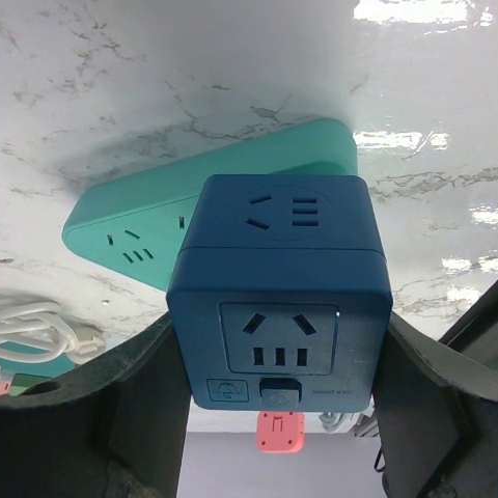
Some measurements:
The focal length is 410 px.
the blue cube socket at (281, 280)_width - 5.6 cm
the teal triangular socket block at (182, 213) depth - 18.4 cm
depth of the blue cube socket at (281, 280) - 10.4 cm
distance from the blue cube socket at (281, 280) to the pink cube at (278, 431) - 49.0 cm
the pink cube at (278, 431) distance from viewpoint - 53.5 cm
